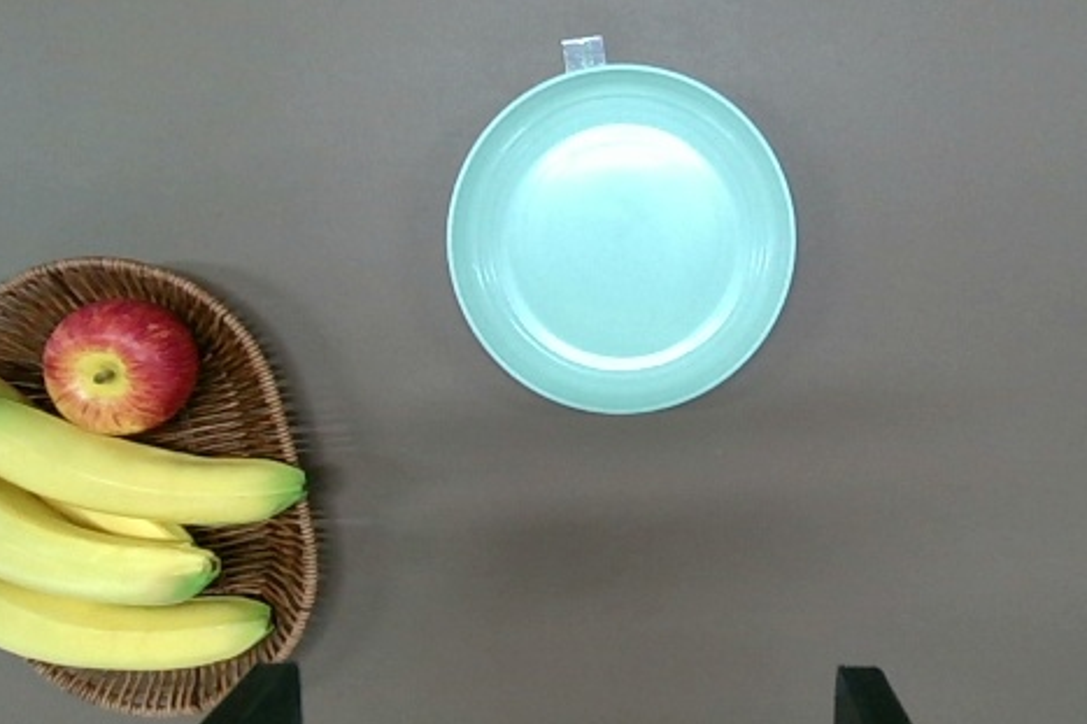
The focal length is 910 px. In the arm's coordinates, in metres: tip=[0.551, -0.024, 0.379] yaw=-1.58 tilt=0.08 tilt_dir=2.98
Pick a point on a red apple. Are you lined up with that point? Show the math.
Red apple: pixel (122, 366)
Going straight down, the gripper lands at: (619, 343)
Gap right in the image ≈ -0.264 m
Gap up in the image ≈ 0.003 m
Image right, in the arm's axes = (cos(yaw), sin(yaw)) = (cos(-1.58), sin(-1.58)) = (-0.009, -1.000)
Image up, in the arm's axes = (-sin(yaw), cos(yaw)) = (1.000, -0.009)
Move = gap right × image right + gap up × image up = -0.264 × (-0.009, -1.000) + 0.003 × (1.000, -0.009) = (0.005, 0.264) m
Goal = tip + move = (0.551, -0.024) + (0.005, 0.264) = (0.556, 0.240) m
Distance to move = √(0.005² + 0.264²) = 0.264 m
Lined up (within 0.02 m)? 0.264 ≥ 0.02, so no
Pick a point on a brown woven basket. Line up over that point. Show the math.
Brown woven basket: pixel (229, 357)
Going straight down, the gripper lands at: (619, 343)
Gap right in the image ≈ -0.228 m
Gap up in the image ≈ -0.001 m
Image right, in the arm's axes = (cos(yaw), sin(yaw)) = (cos(-1.58), sin(-1.58)) = (-0.009, -1.000)
Image up, in the arm's axes = (-sin(yaw), cos(yaw)) = (1.000, -0.009)
Move = gap right × image right + gap up × image up = -0.228 × (-0.009, -1.000) + (-0.001) × (1.000, -0.009) = (0.001, 0.228) m
Goal = tip + move = (0.551, -0.024) + (0.001, 0.228) = (0.552, 0.204) m
Distance to move = √(0.001² + 0.228²) = 0.228 m
Lined up before moving (within 0.02 m)? 0.228 ≥ 0.02, so no
